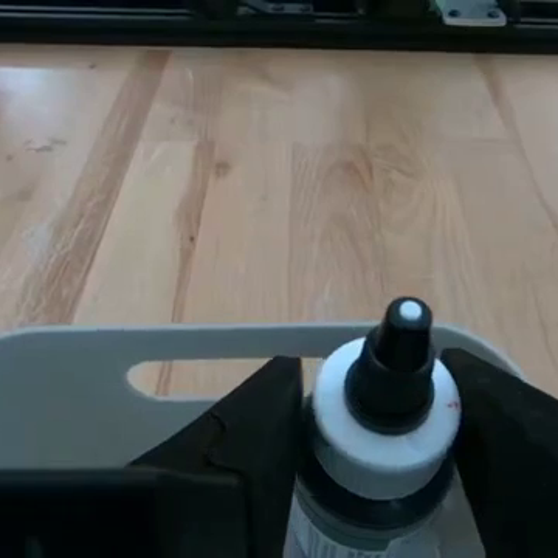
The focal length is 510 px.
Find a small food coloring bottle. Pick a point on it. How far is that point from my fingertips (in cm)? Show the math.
Where the fingertips would meet: pixel (373, 366), depth ≈ 10.9 cm
Small food coloring bottle: pixel (388, 406), depth ≈ 8.4 cm
Forward = object depth - fingertip depth = 8.4 - 10.9 = -2.5 cm
Right of the fingertips ≈ 0.0 cm
Down from the fingertips ≈ 0.2 cm
Straight-line distance = sqrt(forward^2 + right^2 + down^2) = sqrt((-2.5)^2 + 0.0^2 + 0.2^2) = 2.5 cm
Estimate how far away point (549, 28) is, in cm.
38.8
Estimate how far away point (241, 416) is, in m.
0.073
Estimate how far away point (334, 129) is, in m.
0.319
